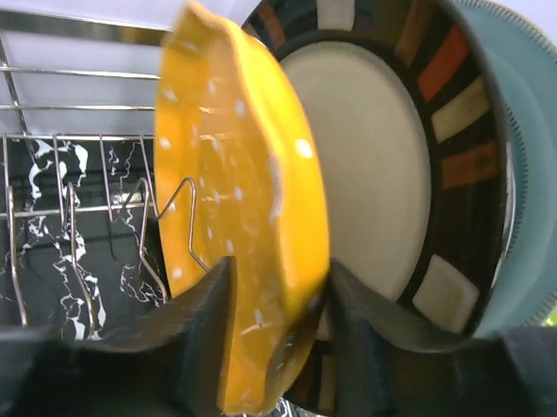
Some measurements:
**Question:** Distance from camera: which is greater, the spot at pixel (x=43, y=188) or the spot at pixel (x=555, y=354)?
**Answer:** The spot at pixel (x=43, y=188).

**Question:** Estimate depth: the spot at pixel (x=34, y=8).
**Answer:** 20.8 centimeters.

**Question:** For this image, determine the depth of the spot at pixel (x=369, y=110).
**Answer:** 16.4 centimeters.

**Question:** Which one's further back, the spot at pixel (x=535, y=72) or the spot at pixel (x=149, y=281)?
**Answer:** The spot at pixel (x=149, y=281).

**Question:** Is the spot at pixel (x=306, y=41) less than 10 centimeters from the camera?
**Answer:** Nope.

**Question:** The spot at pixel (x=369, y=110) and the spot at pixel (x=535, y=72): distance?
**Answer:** 7.8 centimeters.

